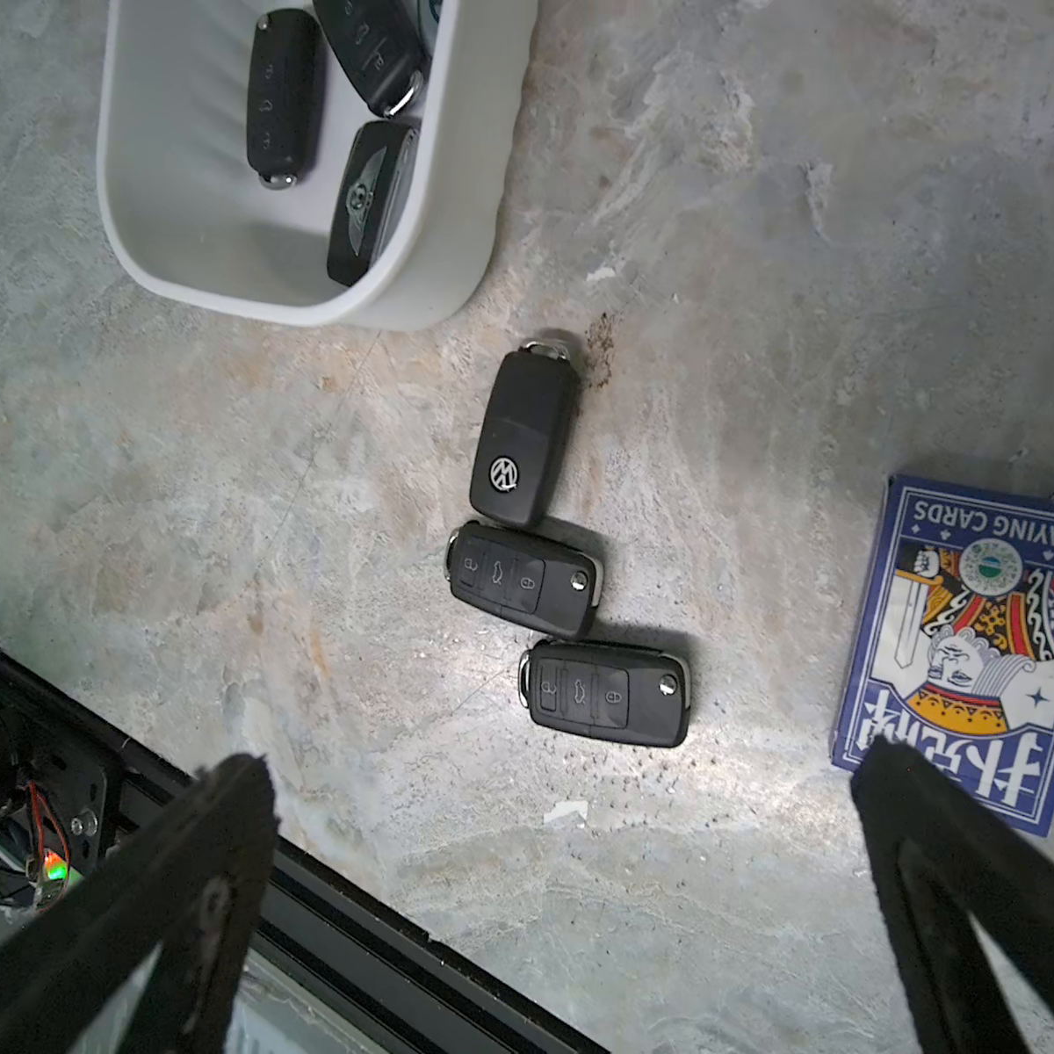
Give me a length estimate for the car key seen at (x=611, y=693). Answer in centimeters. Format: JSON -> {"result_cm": 6.6}
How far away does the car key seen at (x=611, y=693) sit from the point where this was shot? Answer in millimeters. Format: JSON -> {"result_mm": 220}
